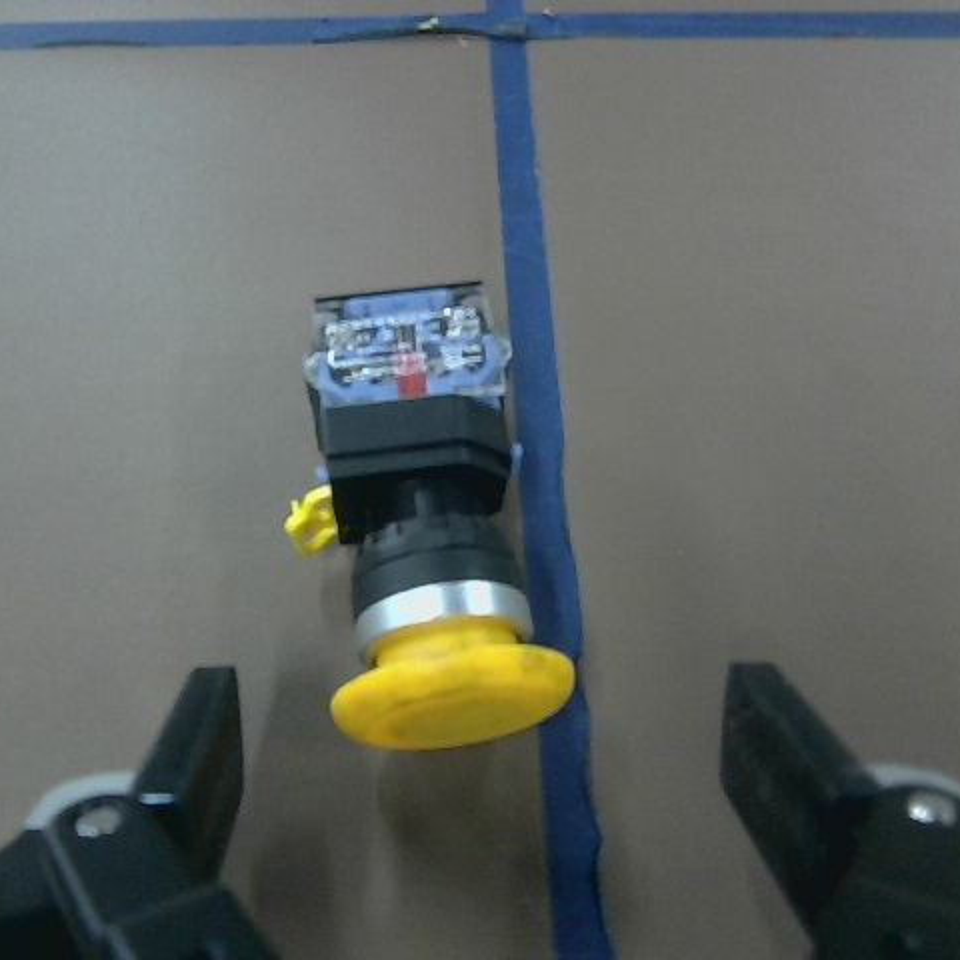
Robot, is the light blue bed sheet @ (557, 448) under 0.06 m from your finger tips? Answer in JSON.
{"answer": null}
Where in the image can you see the yellow-capped black push-button? Answer in JSON.
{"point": [431, 543]}
